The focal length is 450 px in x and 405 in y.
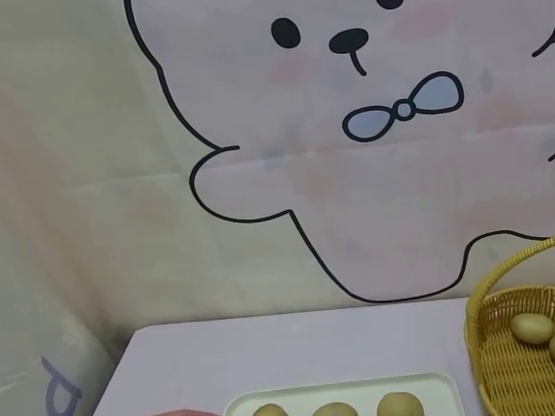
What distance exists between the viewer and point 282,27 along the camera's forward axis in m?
0.540

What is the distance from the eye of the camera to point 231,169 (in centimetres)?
64.4

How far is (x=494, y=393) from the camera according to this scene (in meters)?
0.522

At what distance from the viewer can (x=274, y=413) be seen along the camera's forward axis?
1.782 feet

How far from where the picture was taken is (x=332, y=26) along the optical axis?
0.528 metres

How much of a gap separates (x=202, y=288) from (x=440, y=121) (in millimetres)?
463

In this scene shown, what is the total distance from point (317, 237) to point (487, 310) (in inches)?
10.79

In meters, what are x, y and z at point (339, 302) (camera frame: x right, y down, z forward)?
(0.101, 0.173, 0.728)

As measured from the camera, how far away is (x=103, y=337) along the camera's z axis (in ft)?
2.686

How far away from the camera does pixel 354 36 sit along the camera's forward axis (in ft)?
1.735

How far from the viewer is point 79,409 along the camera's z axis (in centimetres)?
69.0

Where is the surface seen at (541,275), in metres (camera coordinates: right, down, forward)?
(0.421, 0.120, 0.648)

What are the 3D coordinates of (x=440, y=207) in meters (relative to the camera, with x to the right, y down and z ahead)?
(0.230, -0.002, 0.606)

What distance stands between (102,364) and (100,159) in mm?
363

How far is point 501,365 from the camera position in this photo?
552mm
